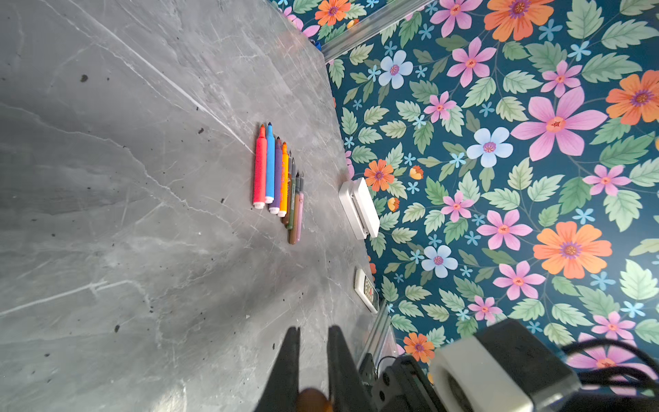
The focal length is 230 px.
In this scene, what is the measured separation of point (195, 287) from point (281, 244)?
140 millimetres

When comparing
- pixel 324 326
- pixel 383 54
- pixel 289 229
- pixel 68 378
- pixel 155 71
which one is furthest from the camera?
pixel 383 54

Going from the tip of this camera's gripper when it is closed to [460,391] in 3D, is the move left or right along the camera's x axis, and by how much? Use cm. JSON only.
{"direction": "right", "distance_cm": 6.5}

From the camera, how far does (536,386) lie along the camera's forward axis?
9.3 centimetres

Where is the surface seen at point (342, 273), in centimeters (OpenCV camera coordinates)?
(5.8, 13.3, 50.4)

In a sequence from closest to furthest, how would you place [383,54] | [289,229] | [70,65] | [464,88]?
[70,65], [289,229], [464,88], [383,54]

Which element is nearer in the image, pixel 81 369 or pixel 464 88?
pixel 81 369

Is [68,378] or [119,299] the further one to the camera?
[119,299]

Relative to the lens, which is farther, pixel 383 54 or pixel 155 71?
pixel 383 54

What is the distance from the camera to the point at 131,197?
0.637ft

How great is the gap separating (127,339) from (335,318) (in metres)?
0.341

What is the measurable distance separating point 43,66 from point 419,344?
2.905 feet

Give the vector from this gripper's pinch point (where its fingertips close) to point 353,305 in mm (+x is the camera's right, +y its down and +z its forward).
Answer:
(85, 154, 427)

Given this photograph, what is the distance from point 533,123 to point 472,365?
62.6 cm

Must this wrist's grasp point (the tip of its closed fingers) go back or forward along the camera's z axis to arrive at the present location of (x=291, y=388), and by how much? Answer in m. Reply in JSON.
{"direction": "back", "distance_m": 0.033}

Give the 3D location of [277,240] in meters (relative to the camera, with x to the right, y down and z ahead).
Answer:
(-0.058, 0.044, 0.343)

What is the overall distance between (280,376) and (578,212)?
71.8cm

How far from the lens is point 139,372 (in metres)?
0.178

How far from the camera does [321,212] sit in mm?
472

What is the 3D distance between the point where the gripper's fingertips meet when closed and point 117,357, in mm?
171

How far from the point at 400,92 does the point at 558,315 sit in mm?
631

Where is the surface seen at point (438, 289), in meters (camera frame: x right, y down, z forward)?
(0.350, 0.216, 0.656)

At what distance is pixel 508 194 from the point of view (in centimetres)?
54.9

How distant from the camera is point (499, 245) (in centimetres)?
57.3

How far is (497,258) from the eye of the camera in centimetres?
57.8

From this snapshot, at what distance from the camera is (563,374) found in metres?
0.095

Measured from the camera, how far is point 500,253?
1.882 feet
